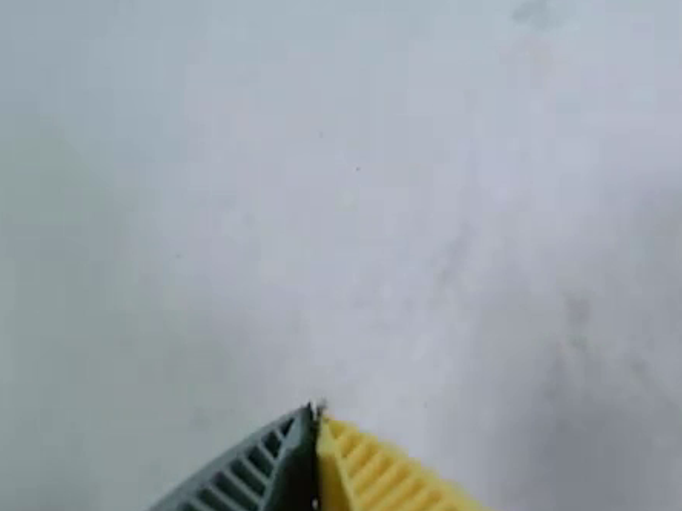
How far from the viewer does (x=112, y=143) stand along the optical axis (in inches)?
9.59

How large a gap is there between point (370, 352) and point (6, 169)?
5.45 inches

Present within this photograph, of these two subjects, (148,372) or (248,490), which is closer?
(248,490)

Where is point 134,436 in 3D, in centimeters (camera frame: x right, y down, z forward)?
(-5.9, 5.2, 19.8)

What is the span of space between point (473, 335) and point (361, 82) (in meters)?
0.10

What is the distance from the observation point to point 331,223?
0.743ft

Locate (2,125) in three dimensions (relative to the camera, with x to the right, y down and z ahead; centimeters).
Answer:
(-11.8, -4.5, 24.9)

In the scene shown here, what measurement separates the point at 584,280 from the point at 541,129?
58 mm

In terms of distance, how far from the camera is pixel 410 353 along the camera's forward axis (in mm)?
204

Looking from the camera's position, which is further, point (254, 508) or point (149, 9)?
point (149, 9)

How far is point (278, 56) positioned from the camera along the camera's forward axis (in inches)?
10.26

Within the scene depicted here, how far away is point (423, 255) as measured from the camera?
0.22 m

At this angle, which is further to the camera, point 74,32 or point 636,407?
point 74,32

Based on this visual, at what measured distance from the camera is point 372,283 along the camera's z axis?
21.7cm

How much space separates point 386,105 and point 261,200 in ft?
0.19

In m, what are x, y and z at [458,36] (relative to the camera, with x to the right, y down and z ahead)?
(0.044, -0.082, 0.263)

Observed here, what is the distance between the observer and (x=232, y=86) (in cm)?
25.4

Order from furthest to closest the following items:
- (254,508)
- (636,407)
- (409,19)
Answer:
(409,19) > (636,407) > (254,508)

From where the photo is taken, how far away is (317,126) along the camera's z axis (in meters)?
0.24

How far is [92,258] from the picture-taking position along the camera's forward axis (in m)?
0.22

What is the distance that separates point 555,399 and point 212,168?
5.27 inches

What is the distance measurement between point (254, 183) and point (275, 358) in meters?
0.06

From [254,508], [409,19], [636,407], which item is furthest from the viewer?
[409,19]
